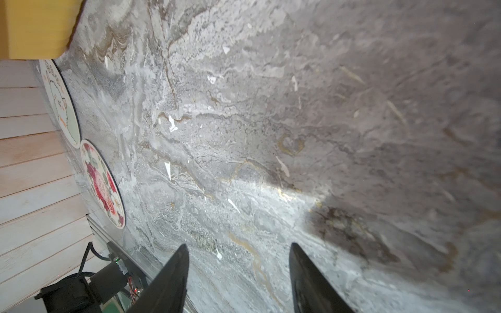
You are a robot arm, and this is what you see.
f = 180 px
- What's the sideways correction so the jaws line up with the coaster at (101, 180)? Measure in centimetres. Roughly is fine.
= left 27
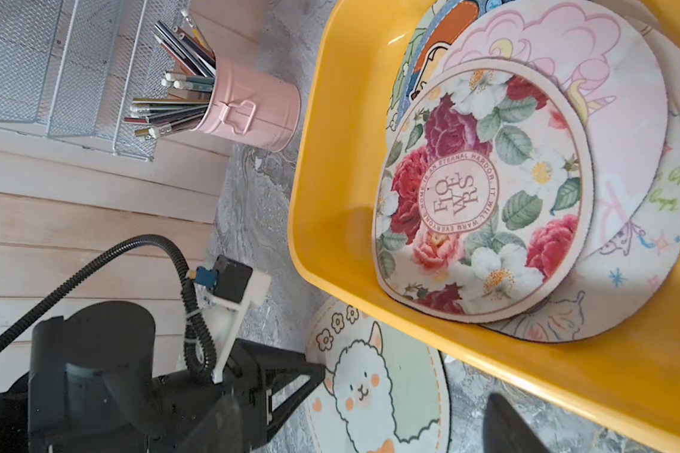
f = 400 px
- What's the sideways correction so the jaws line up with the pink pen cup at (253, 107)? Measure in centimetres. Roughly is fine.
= left 14
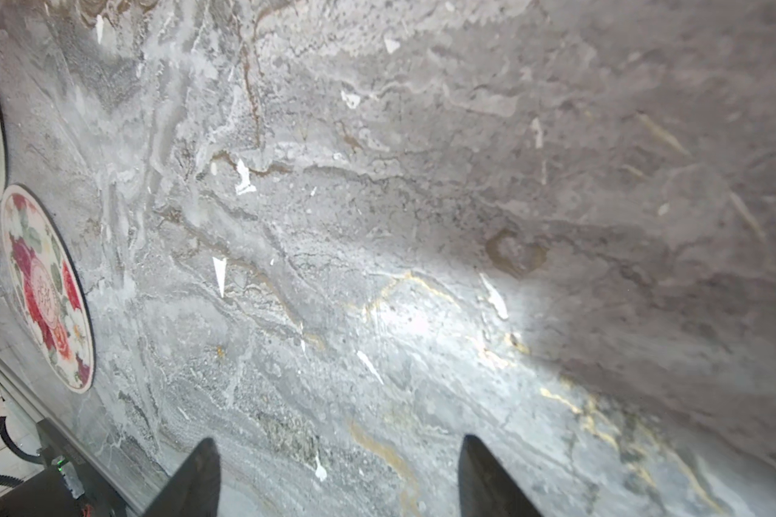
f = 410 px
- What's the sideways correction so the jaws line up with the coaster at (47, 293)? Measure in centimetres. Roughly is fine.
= left 27
